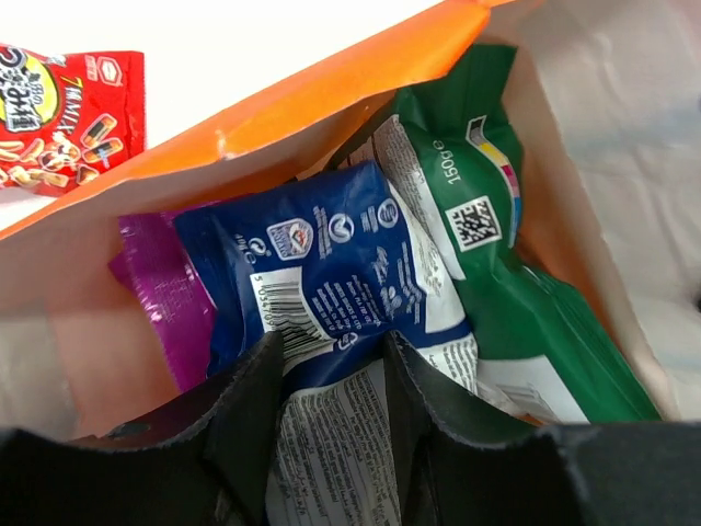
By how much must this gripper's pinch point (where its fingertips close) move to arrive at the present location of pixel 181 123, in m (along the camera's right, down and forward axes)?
(-0.123, -0.131, 0.167)

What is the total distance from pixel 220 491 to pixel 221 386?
0.089ft

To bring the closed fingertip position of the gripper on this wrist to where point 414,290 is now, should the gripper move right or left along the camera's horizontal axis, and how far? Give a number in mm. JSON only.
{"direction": "right", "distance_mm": 26}

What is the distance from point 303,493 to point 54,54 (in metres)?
0.339

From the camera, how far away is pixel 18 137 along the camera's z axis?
26.1cm

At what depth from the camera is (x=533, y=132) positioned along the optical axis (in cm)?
13.1

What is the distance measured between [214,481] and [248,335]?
7.0 centimetres

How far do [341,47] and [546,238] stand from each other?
26.8 centimetres

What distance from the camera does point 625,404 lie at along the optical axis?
13.8cm

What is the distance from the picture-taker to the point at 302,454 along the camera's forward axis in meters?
0.137

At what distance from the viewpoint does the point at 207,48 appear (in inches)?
12.65

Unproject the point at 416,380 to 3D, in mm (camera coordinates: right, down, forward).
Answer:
(13, 26, 97)

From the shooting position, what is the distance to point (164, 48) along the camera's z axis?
315 millimetres

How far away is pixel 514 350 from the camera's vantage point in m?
0.148

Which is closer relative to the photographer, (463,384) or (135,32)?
(463,384)

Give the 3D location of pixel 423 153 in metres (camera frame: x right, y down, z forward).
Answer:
(0.021, -0.037, 0.140)

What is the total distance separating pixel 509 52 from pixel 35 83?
28.9 centimetres

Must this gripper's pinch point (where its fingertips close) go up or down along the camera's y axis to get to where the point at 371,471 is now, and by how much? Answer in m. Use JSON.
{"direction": "down", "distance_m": 0.045}

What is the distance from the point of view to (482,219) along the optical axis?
0.139 m

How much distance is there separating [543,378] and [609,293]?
0.036m

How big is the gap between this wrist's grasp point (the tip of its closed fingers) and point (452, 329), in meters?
0.042

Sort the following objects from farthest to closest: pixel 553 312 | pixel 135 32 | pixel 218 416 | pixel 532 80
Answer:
pixel 135 32 > pixel 553 312 > pixel 532 80 > pixel 218 416

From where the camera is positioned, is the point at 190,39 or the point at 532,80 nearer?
the point at 532,80

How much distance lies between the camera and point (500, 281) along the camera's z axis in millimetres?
140

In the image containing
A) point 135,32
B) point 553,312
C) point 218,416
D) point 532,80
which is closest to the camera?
point 218,416

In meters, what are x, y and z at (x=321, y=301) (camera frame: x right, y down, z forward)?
(-0.011, 0.011, 0.134)
